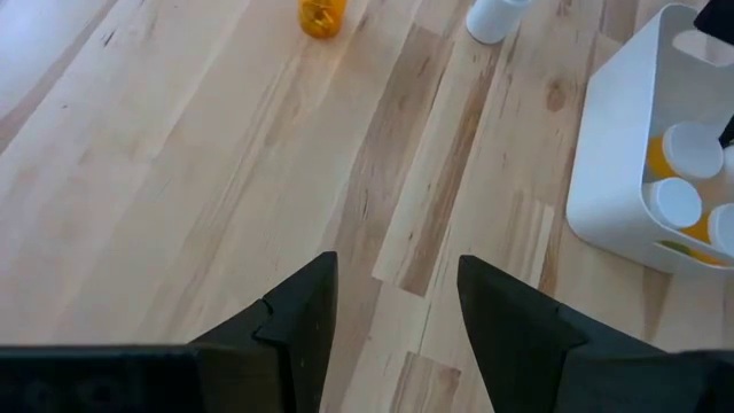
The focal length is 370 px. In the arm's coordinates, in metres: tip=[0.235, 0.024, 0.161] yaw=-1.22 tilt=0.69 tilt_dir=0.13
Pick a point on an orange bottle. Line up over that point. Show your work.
Orange bottle: pixel (319, 26)
Where the gripper would land: (342, 308)
Offset right in the image ≈ -0.028 m
Offset up in the image ≈ 0.226 m
Image right, in the arm's axes = (cos(yaw), sin(yaw)) = (cos(-1.22), sin(-1.22)) = (0.344, -0.939)
Image up, in the arm's axes = (-sin(yaw), cos(yaw)) = (0.939, 0.344)
Move = offset right * image right + offset up * image up = -0.028 * (0.344, -0.939) + 0.226 * (0.939, 0.344) = (0.203, 0.104) m
New position = tip + move = (0.235, 0.024) + (0.203, 0.104) = (0.438, 0.128) m
Distance to move = sqrt(0.203^2 + 0.104^2) = 0.228 m
Lined up before moving (within 0.02 m)? 0.228 >= 0.02, so no
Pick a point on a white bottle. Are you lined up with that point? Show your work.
White bottle: pixel (490, 21)
Where the gripper would land: (342, 308)
Offset right in the image ≈ 0.122 m
Offset up in the image ≈ 0.247 m
Image right, in the arm's axes = (cos(yaw), sin(yaw)) = (cos(-1.22), sin(-1.22)) = (0.344, -0.939)
Image up, in the arm's axes = (-sin(yaw), cos(yaw)) = (0.939, 0.344)
Move = offset right * image right + offset up * image up = 0.122 * (0.344, -0.939) + 0.247 * (0.939, 0.344) = (0.274, -0.030) m
New position = tip + move = (0.235, 0.024) + (0.274, -0.030) = (0.509, -0.006) m
Distance to move = sqrt(0.274^2 + (-0.030)^2) = 0.276 m
Lined up (within 0.02 m)? 0.276 >= 0.02, so no
